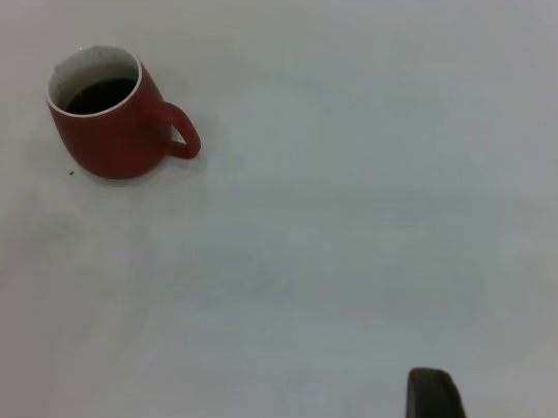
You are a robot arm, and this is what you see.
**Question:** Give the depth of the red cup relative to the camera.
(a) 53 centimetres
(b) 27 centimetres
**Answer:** a

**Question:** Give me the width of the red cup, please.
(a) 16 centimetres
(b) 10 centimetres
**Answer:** b

